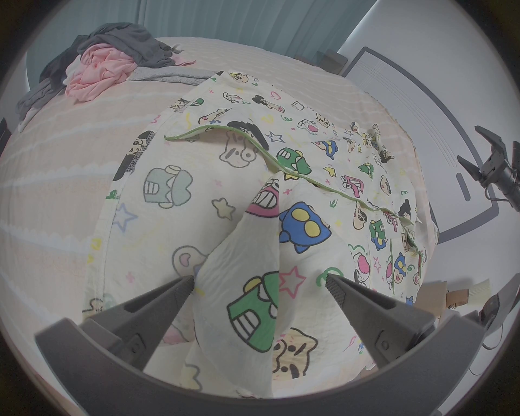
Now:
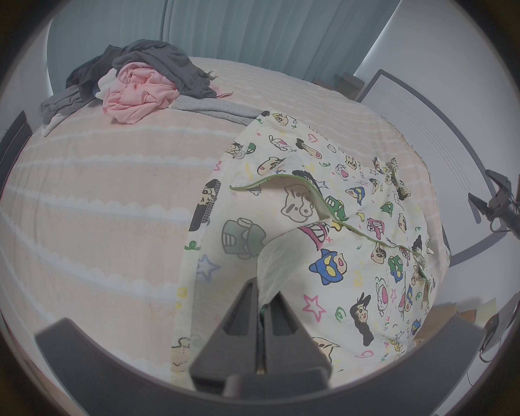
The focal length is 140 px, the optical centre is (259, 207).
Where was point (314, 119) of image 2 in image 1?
[284, 83]
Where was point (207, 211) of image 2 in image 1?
[133, 160]
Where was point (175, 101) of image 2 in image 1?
[133, 73]
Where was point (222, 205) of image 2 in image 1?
[151, 154]
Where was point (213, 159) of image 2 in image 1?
[153, 114]
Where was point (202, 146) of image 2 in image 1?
[147, 106]
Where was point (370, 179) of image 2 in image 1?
[344, 138]
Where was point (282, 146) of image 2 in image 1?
[235, 100]
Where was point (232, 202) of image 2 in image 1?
[164, 150]
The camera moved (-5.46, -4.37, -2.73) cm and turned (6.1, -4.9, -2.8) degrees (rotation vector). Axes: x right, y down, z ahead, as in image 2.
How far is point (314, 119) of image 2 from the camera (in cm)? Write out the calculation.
Match in image 1: (284, 83)
Lens distortion: too large to triangulate
Depth by eye ≈ 38.0 cm
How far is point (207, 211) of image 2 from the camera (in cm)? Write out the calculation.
Match in image 1: (133, 160)
Lens distortion: too large to triangulate
Depth by eye ≈ 14.7 cm
